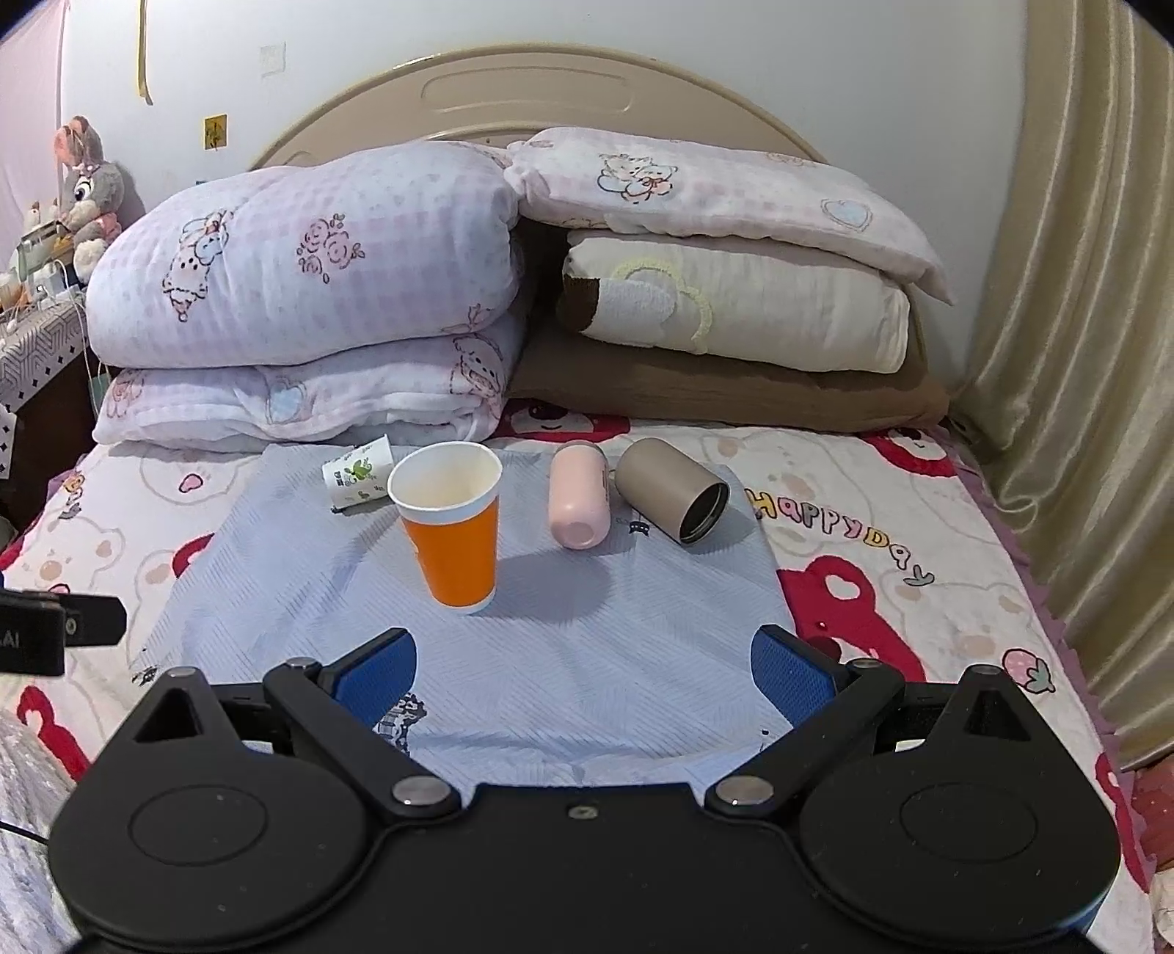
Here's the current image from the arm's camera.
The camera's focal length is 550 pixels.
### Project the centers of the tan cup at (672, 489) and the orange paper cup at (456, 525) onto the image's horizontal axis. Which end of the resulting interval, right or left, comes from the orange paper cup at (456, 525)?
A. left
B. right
A. left

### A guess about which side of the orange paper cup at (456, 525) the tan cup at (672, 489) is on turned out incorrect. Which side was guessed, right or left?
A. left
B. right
A. left

